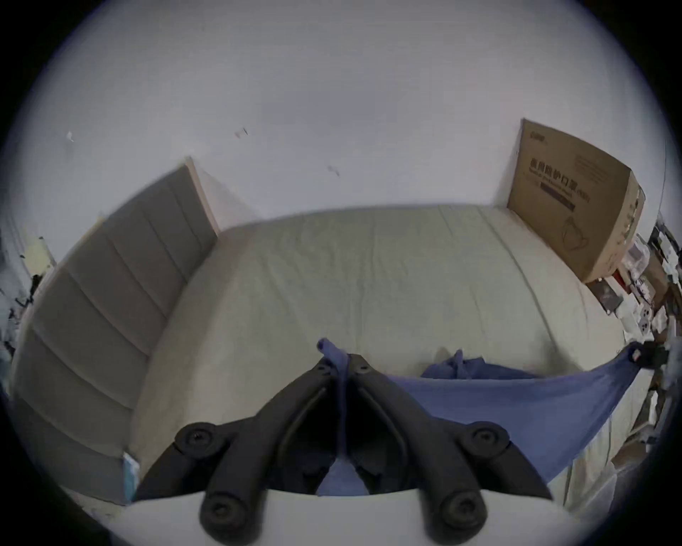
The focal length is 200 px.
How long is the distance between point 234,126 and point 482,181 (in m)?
1.100

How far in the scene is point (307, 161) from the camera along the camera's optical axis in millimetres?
698

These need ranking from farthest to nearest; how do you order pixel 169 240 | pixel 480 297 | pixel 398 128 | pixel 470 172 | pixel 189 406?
pixel 470 172 > pixel 398 128 > pixel 169 240 > pixel 480 297 > pixel 189 406

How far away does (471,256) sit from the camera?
53.9 centimetres

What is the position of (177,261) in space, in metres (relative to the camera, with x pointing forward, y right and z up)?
(0.545, -0.563, 0.043)

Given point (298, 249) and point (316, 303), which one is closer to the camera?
point (316, 303)

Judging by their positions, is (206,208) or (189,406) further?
(206,208)

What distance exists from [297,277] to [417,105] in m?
0.759

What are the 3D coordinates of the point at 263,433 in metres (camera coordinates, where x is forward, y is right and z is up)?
(0.048, -0.025, -0.051)

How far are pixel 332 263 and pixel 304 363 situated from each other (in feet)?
0.963

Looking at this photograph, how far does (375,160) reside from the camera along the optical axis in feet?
2.317

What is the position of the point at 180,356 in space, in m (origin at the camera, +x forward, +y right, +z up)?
(0.371, -0.400, -0.206)

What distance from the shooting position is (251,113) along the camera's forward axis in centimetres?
54.0

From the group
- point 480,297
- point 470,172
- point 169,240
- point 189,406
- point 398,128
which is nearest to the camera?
point 189,406

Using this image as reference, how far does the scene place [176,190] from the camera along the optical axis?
53.5 cm

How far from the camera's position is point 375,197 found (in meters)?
0.815

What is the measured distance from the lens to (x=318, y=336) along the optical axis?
40.4cm

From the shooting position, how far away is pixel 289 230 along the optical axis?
736mm

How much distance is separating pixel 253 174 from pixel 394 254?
2.083 ft

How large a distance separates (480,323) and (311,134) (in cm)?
79.4

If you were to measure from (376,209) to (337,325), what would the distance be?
1.836 ft

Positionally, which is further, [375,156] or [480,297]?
[375,156]

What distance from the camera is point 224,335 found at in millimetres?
418
